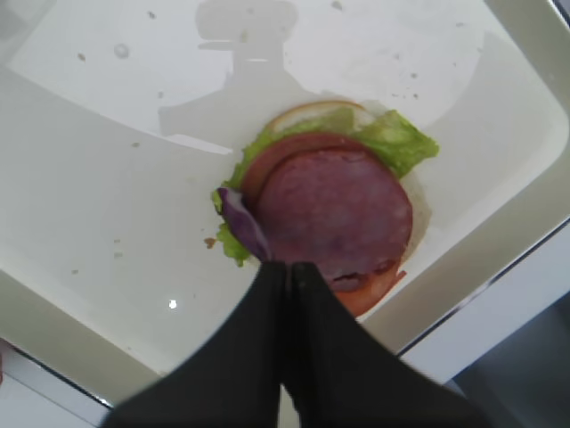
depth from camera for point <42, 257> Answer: Around 20.5 cm.
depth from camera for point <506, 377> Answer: Around 41.2 cm.
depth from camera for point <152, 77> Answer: Around 17.9 cm.
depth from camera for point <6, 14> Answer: Around 16.7 cm.
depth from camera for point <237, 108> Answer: Around 18.6 cm.
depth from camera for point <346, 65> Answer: Around 18.3 cm.
